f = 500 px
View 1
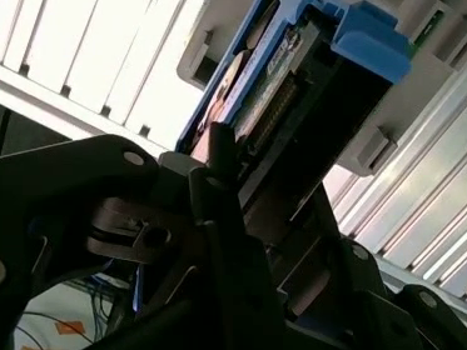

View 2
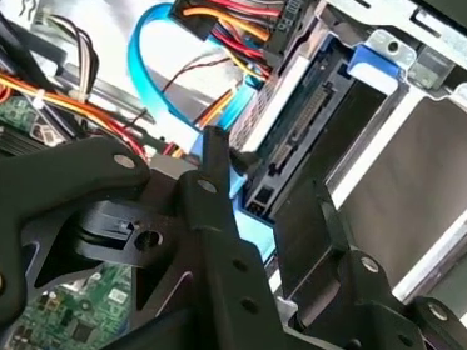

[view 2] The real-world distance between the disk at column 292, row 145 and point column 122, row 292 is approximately 0.254 meters.
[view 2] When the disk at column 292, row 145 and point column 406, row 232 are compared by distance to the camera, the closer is the disk at column 292, row 145.
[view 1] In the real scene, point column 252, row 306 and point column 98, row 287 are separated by 1.412 meters, point to point.
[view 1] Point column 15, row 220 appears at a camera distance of 0.081 meters.
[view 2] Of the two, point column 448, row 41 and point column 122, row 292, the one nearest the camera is point column 448, row 41.
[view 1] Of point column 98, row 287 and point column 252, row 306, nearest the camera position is point column 252, row 306.
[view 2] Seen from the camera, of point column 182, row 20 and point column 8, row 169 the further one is point column 182, row 20.
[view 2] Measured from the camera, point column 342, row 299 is 0.113 meters away.
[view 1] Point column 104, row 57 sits 0.439 meters from the camera.
